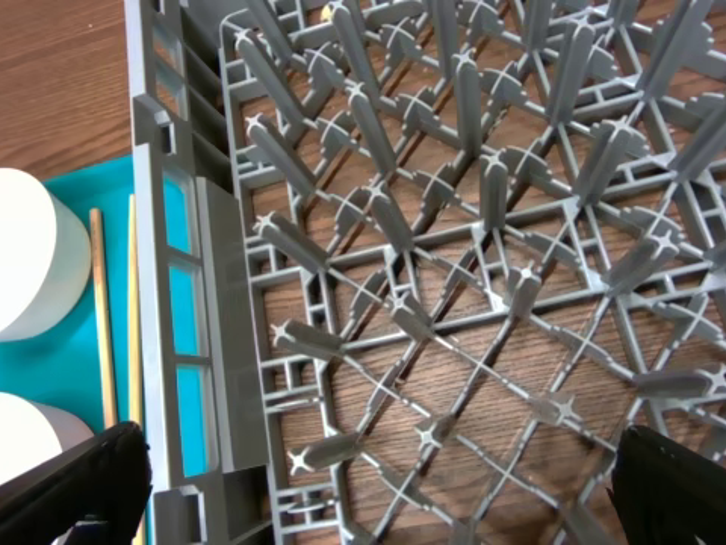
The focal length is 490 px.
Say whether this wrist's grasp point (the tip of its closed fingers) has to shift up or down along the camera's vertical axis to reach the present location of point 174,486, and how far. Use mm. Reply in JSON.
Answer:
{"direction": "down", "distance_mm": 54}

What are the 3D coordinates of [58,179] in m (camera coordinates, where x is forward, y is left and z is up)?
(0.372, 0.228, 0.070)

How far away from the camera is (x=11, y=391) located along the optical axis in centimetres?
35.2

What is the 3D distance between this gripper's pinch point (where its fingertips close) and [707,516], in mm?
53

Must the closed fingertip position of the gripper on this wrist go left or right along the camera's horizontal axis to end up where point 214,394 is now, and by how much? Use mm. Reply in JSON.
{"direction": "left", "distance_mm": 77}

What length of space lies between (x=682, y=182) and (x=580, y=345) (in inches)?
4.32

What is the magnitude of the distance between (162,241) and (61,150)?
23.4 cm

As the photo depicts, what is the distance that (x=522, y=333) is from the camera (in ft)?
0.90

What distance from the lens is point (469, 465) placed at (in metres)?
0.27

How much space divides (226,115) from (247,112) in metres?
0.02

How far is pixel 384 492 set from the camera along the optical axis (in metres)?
0.27

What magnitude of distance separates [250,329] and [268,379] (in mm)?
32

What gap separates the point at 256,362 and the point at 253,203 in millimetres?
113

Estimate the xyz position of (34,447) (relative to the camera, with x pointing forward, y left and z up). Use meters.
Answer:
(0.320, 0.211, -0.112)

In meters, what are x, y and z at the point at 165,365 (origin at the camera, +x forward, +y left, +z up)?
(0.216, 0.086, -0.041)

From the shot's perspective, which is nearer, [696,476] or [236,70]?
[696,476]

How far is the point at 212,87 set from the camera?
1.146ft

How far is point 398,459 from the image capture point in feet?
0.90

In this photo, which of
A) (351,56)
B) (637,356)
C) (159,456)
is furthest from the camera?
(351,56)

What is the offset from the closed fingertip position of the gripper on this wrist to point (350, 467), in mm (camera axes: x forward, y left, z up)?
(185, 10, -76)

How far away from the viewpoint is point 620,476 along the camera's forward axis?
0.09m

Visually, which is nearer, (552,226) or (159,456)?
(159,456)

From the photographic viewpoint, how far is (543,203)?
29.0cm

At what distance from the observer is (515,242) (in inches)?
11.31

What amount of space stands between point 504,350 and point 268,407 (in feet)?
0.46

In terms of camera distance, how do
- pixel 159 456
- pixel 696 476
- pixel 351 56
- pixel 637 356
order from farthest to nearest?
pixel 351 56, pixel 637 356, pixel 159 456, pixel 696 476

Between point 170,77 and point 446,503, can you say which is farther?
point 170,77
